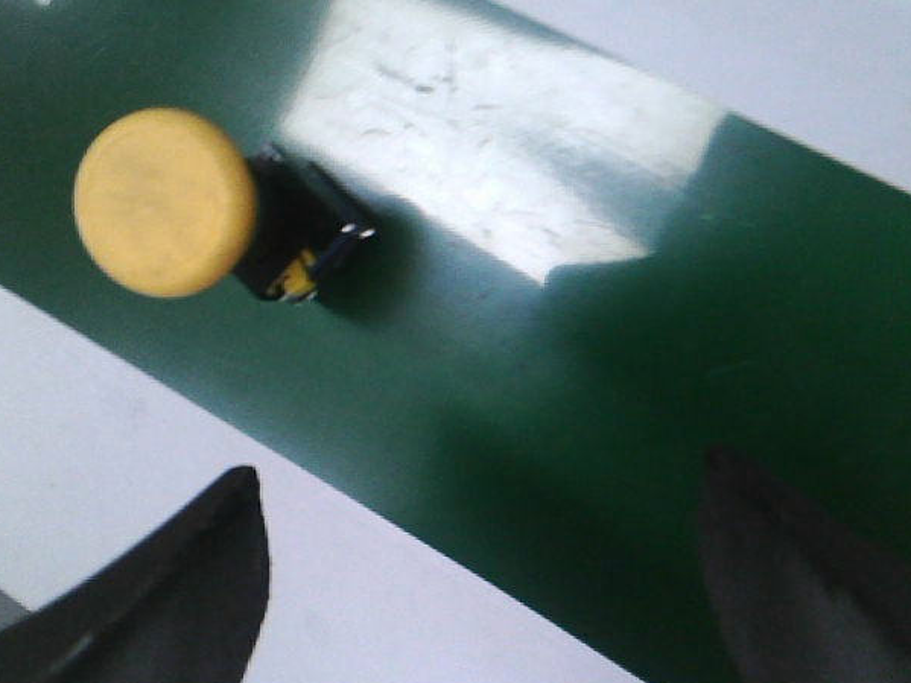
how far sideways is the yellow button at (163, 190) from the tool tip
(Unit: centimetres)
6.3 cm to the left.
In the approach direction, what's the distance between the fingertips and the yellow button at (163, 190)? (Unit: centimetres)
Around 4.6 cm.
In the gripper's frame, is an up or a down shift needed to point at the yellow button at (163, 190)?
Up.
